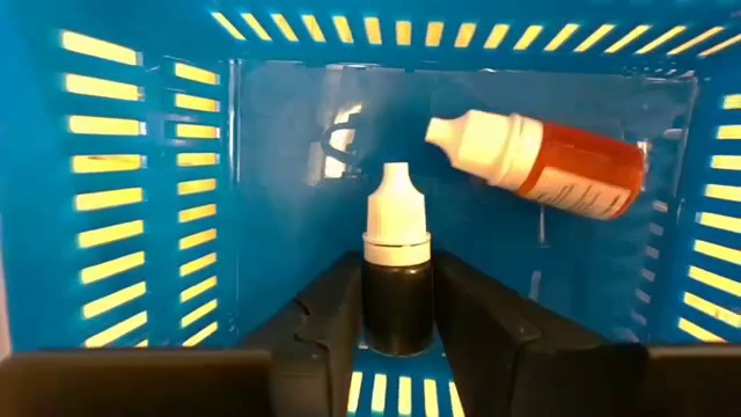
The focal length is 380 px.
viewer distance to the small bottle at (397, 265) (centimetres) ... 9
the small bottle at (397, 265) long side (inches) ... 2
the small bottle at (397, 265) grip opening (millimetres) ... 17
